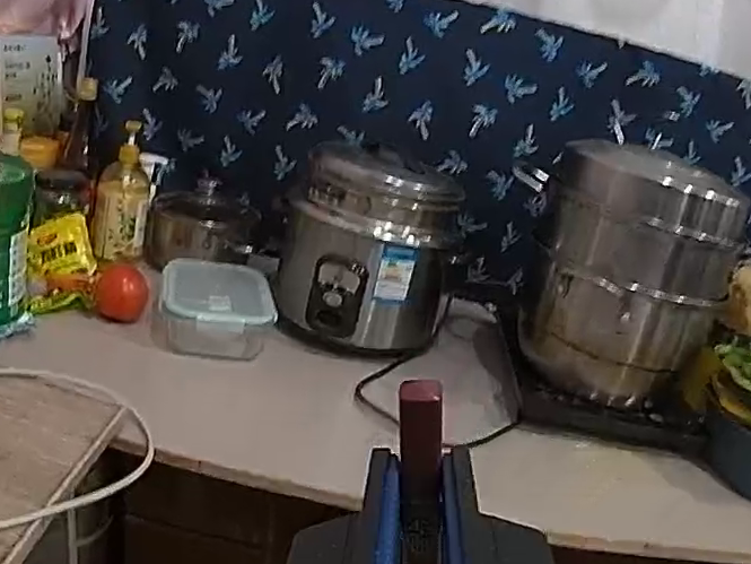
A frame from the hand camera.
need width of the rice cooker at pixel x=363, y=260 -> 235 millimeters.
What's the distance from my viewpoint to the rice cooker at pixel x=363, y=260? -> 903 millimeters.
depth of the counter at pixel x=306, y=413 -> 790 millimeters.
